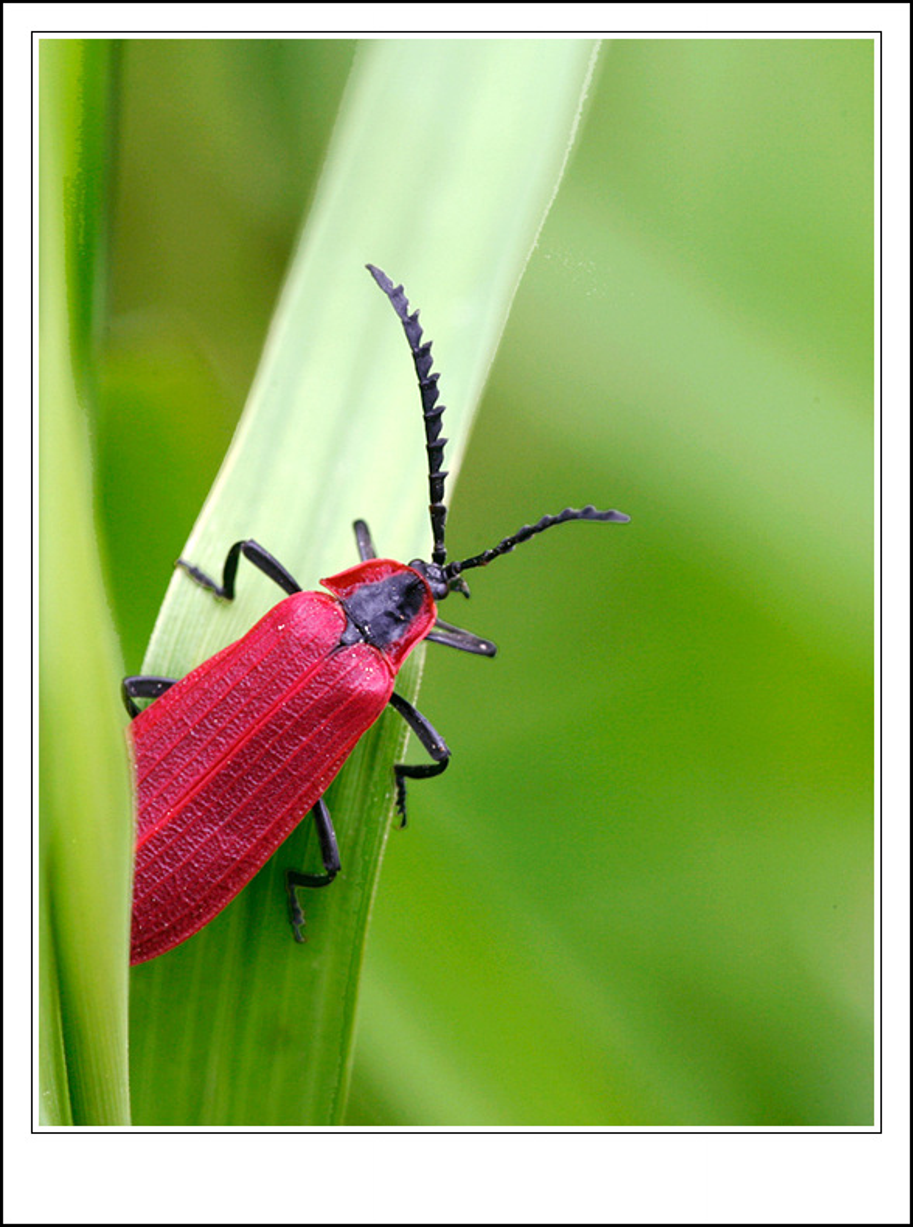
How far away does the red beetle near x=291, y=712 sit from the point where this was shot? 0.017 metres
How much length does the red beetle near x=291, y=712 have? 0.010 metres
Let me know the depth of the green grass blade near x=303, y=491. 0.017 metres
